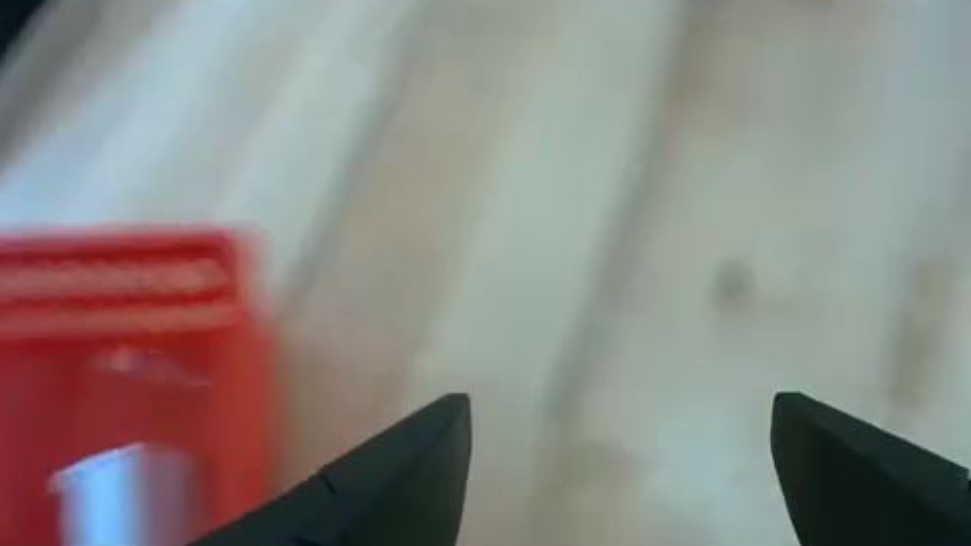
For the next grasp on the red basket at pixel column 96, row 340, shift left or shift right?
My answer: left.
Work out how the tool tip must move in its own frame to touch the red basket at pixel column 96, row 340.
It's 160 millimeters left, 25 millimeters down and 89 millimeters forward in the gripper's frame.
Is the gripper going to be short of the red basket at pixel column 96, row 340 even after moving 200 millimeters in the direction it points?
No
